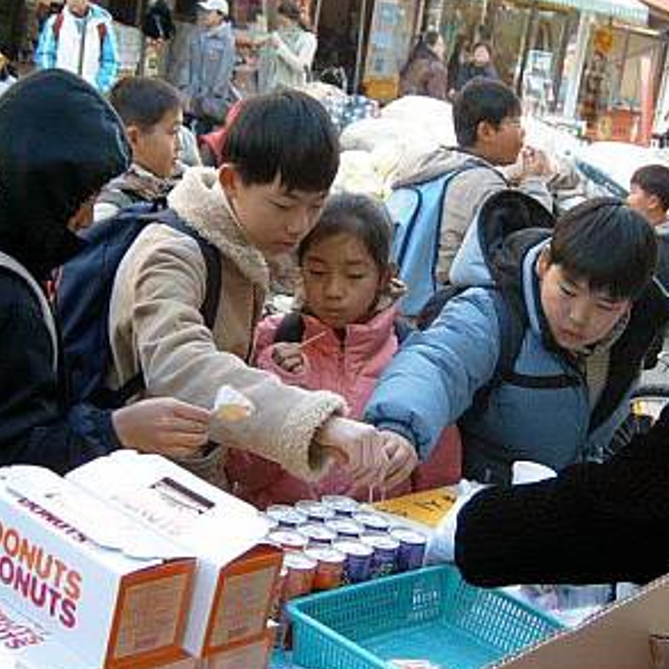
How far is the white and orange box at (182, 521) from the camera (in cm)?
135.6
